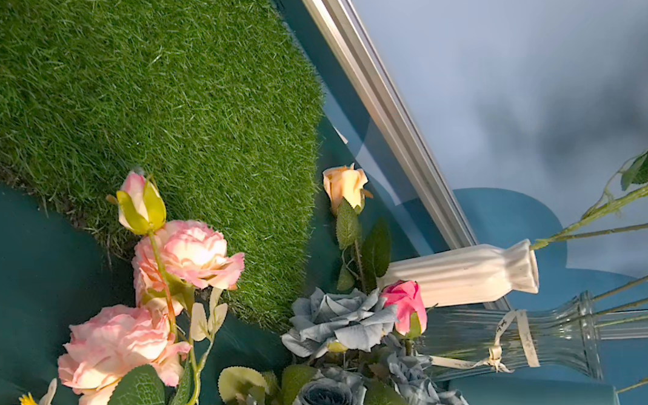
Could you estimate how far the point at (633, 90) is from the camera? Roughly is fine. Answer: 20 in
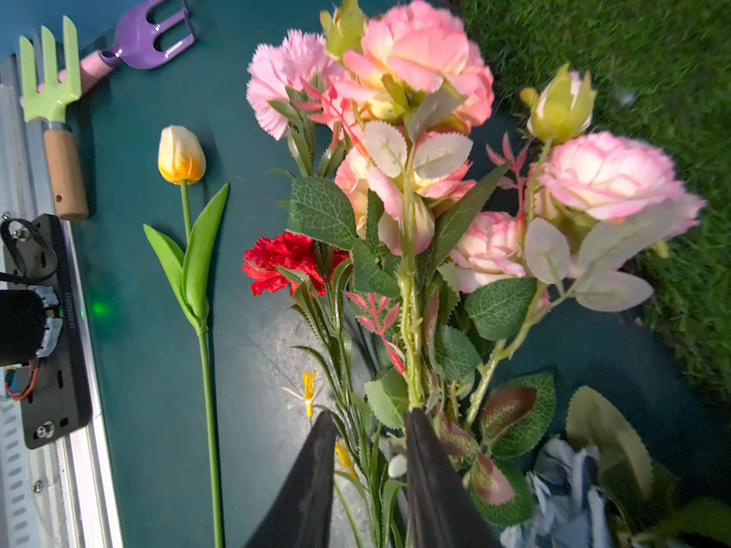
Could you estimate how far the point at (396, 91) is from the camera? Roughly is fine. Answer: 5 in
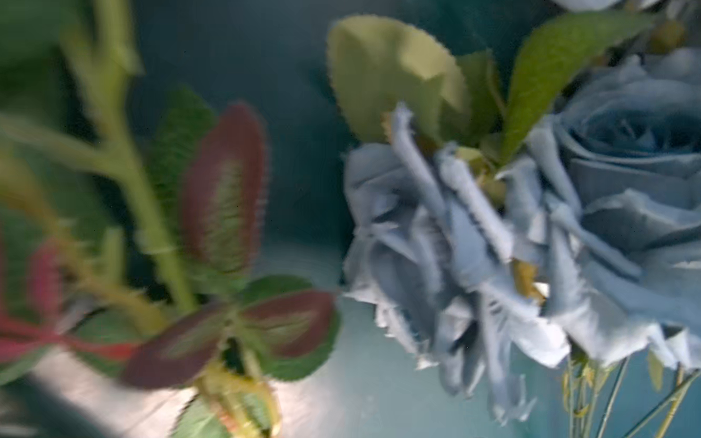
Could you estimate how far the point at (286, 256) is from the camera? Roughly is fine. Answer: 4 in
